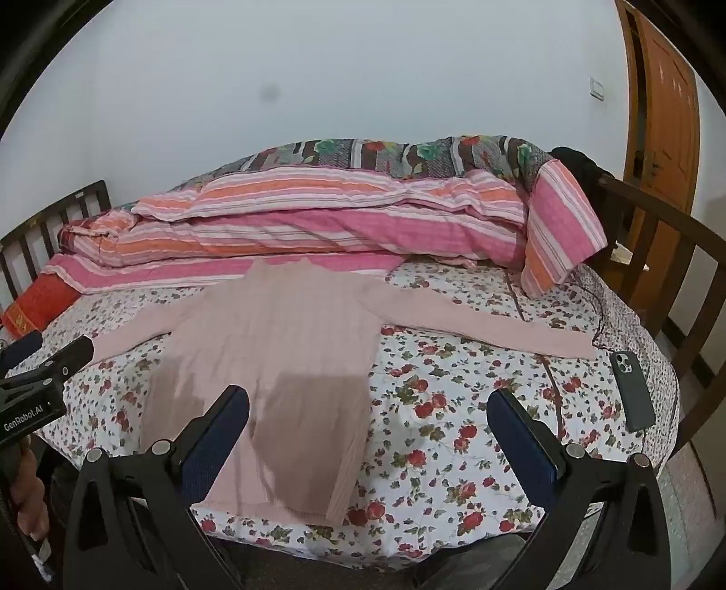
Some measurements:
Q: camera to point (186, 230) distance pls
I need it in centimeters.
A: 60 cm
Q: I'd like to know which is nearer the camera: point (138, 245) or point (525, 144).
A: point (525, 144)
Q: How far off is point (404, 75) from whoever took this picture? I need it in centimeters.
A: 60 cm
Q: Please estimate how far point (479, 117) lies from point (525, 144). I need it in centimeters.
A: 24 cm
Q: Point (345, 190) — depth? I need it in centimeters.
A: 60 cm
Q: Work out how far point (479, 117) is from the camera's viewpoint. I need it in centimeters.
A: 66 cm
